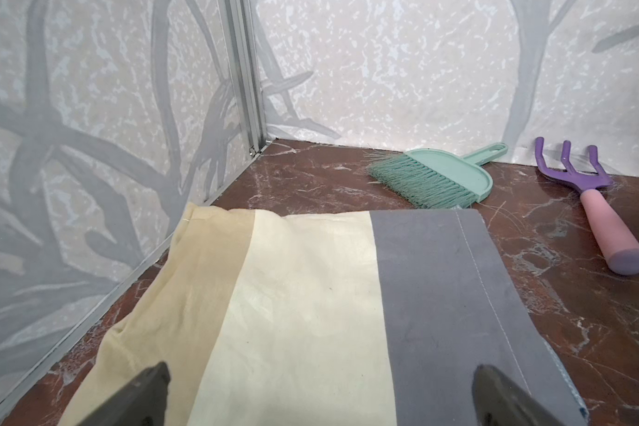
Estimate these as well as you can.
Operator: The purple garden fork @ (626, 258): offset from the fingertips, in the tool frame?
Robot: Right: 25.0 cm, down: 6.1 cm and forward: 14.4 cm
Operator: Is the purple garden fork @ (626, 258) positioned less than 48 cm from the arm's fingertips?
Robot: Yes
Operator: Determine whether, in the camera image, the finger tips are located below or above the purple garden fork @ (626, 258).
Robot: Below
